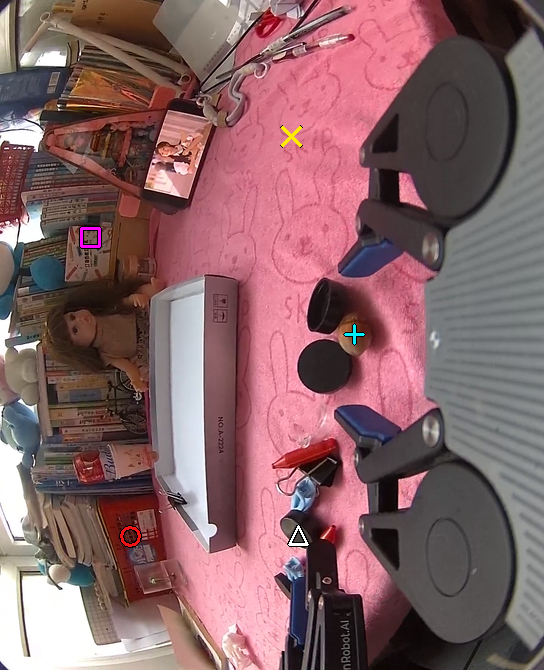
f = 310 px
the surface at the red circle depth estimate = 61 cm
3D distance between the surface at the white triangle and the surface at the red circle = 65 cm
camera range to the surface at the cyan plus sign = 17 cm
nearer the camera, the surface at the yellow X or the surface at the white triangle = The surface at the white triangle
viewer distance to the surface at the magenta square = 55 cm
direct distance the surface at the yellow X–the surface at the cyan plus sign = 19 cm
